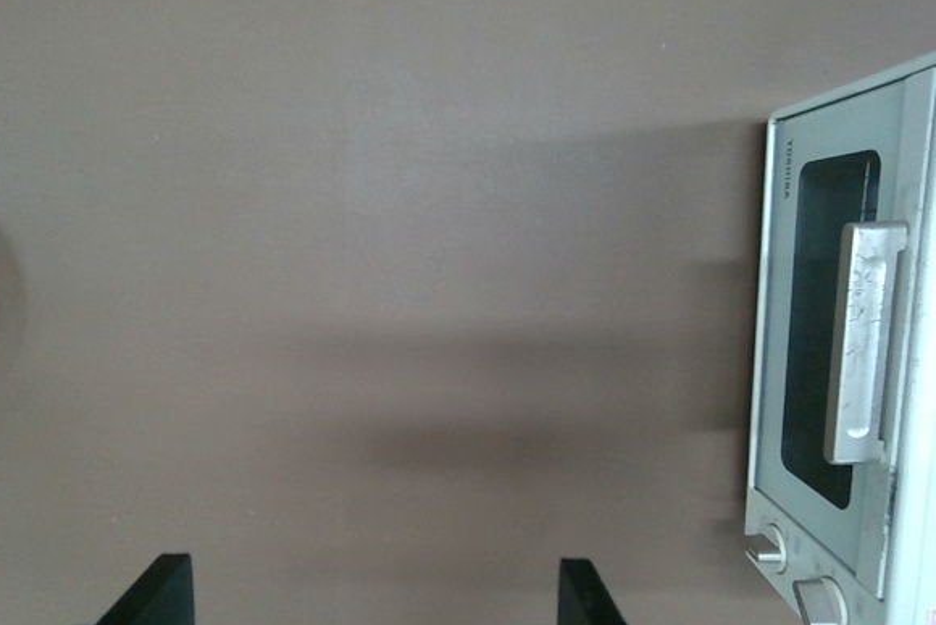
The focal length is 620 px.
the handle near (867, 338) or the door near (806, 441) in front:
the handle
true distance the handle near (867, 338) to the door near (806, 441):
12.7 centimeters
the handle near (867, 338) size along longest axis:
13.3 centimeters
